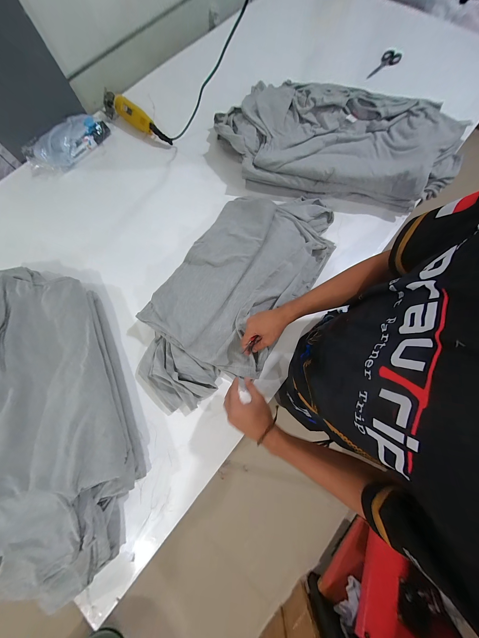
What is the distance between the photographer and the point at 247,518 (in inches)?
60.29

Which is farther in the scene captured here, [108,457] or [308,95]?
[308,95]

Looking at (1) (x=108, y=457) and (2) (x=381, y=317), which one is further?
(1) (x=108, y=457)

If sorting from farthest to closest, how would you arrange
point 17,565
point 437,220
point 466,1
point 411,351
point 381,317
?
point 466,1
point 17,565
point 437,220
point 381,317
point 411,351

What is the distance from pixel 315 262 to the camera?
0.623 meters

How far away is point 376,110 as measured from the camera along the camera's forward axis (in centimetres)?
62.6

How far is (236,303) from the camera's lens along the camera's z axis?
56.9 centimetres

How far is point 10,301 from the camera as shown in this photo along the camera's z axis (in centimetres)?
49.2

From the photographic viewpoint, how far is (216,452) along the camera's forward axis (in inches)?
20.49

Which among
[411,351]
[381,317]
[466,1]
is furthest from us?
[466,1]

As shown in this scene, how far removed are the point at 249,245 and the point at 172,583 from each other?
6.284ft

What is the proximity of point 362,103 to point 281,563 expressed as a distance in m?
2.456

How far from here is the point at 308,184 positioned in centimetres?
66.1

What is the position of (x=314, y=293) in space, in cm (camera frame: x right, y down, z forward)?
(17.0, -5.9, 46.2)

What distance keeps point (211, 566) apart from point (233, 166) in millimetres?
2232

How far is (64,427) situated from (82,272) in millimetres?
445

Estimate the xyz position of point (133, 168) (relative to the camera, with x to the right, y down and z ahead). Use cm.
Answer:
(-38.1, -54.4, 73.6)

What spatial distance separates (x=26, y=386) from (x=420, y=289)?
74.4 cm

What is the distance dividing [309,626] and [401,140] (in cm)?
190.5

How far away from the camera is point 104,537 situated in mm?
445

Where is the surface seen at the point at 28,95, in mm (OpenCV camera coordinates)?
(-713, -761, 690)

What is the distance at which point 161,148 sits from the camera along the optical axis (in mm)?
775

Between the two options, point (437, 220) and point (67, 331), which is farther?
point (67, 331)
